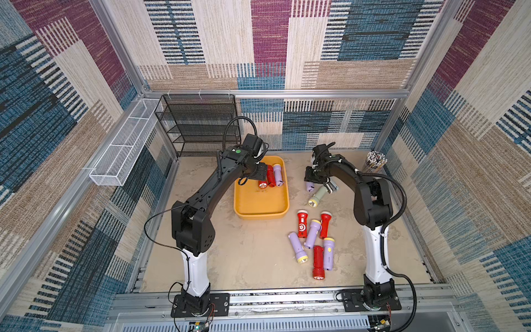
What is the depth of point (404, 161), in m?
1.020
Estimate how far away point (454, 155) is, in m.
0.737
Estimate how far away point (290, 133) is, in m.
1.178
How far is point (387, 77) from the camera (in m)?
0.923
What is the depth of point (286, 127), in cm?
114.2
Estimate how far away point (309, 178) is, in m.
0.949
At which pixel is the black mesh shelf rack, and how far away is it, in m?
(198, 124), 1.114 m
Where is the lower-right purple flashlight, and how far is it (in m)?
(329, 243), 0.844 m
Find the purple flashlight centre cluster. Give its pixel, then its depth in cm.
(315, 227), 89.8 cm
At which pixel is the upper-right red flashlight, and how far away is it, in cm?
(325, 217), 92.6 cm
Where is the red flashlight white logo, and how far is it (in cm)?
(302, 215), 93.4 cm
